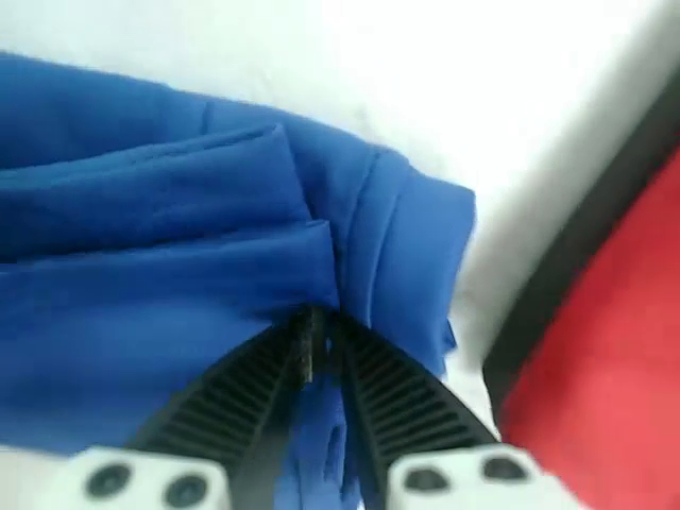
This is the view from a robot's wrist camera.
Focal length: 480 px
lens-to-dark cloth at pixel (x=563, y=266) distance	11.5 centimetres.
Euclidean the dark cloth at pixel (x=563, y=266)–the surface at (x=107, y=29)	11.9 centimetres.
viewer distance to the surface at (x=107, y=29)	10.8 centimetres.
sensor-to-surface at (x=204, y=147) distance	11.1 centimetres.
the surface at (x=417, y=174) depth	11.2 centimetres.
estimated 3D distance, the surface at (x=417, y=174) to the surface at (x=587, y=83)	4.4 centimetres.
